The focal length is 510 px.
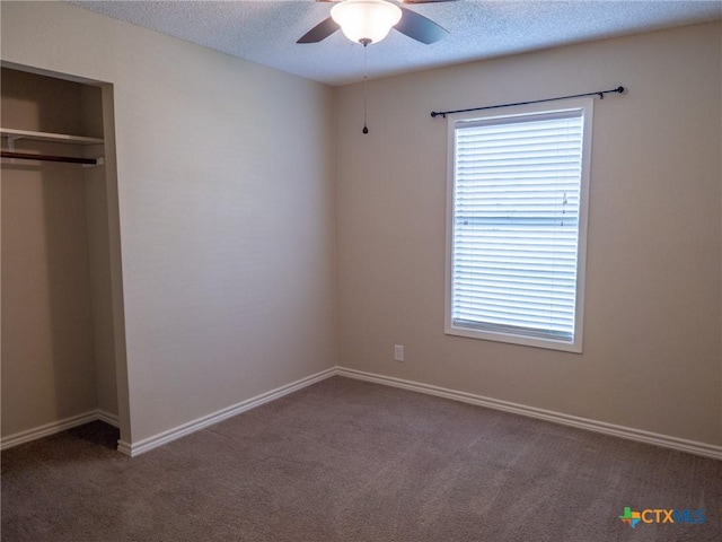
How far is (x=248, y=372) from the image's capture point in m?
3.71

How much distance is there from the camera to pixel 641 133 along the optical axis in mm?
3023

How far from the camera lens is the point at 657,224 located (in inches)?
119

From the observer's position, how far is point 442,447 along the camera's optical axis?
10.1 feet

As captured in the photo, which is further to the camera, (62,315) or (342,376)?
(342,376)

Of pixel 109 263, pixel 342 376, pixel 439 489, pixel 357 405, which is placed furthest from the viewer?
pixel 342 376

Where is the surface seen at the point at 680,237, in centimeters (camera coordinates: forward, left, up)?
(295, -183, 19)

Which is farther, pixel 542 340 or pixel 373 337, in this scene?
pixel 373 337

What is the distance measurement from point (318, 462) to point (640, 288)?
216cm

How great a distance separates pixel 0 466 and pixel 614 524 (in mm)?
3183

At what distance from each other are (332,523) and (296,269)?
210 centimetres

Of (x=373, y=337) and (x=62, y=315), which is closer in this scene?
(x=62, y=315)

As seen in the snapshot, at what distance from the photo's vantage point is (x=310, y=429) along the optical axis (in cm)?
334

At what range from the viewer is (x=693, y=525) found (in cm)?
231

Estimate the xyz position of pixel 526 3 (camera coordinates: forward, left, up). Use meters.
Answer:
(2.58, -0.83, 1.34)

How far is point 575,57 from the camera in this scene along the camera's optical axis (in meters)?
3.19

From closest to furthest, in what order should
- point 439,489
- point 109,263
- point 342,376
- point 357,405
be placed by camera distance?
point 439,489 < point 109,263 < point 357,405 < point 342,376

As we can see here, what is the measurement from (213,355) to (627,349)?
2651 mm

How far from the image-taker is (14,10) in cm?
241

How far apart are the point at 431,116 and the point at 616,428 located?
2449 mm

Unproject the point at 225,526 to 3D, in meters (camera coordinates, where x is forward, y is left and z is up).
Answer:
(2.32, 0.61, -1.15)

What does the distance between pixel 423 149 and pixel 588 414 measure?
216cm

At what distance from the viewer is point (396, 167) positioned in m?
3.99
